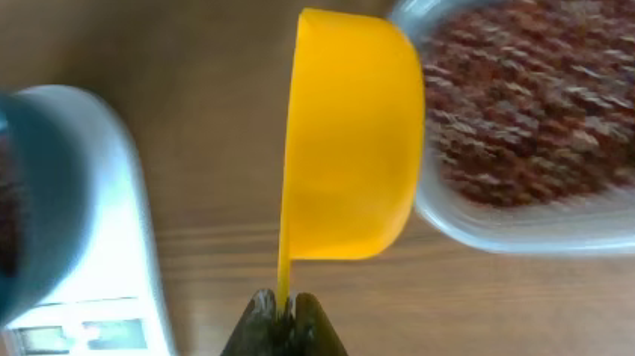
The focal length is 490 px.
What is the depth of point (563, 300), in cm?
24.6
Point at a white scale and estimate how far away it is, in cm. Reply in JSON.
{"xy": [92, 335], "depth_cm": 35.4}
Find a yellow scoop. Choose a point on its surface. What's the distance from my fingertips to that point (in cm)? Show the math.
Where the fingertips would meet: pixel (290, 317), depth ≈ 9.5 cm
Yellow scoop: pixel (353, 133), depth ≈ 9.7 cm
Ahead = object depth - fingertip depth = 9.7 - 9.5 = 0.2 cm
Right of the fingertips ≈ 1.3 cm
Down from the fingertips ≈ -3.6 cm
Distance = √(ahead² + right² + down²) = √(0.2² + 1.3² + (-3.6)²) = 3.8 cm
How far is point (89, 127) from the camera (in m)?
0.332
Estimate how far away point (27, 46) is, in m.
0.405
